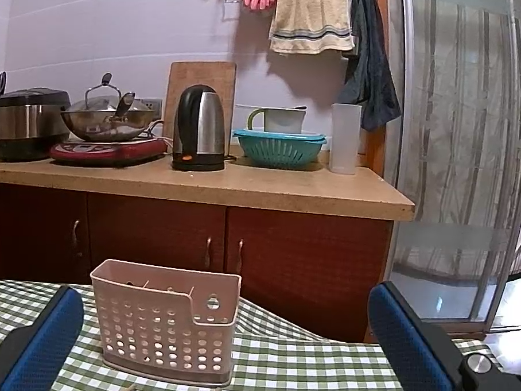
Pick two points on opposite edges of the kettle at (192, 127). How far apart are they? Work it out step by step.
Real size ≈ 13.8 cm
Edge pixels: (175, 126), (224, 129)
Apparent size = √((224 - 175)² + (129 - 126)²) = 49 px
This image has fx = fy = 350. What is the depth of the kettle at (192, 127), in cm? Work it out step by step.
Depth = focal length × real size / apparent size = 350 × 13.8 / 49 = 98.6 cm
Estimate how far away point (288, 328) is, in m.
0.660
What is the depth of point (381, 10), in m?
1.040
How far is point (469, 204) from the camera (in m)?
1.386
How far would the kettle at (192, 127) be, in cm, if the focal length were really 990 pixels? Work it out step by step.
Depth = focal length × real size / apparent size = 990 × 13.8 / 49 = 278.8 cm
